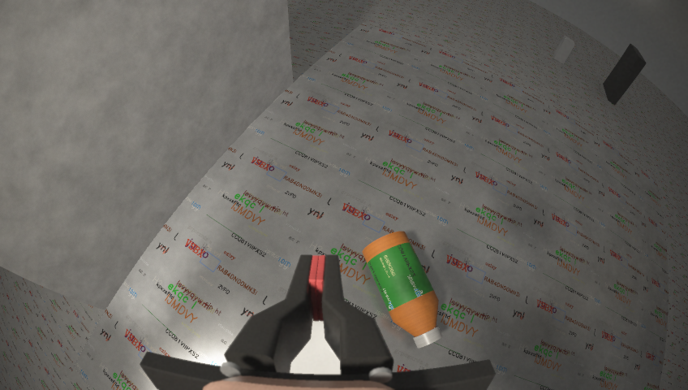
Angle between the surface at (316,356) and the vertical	90 degrees
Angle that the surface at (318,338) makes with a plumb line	52 degrees
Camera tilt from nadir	30 degrees
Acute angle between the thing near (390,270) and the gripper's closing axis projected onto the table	69 degrees
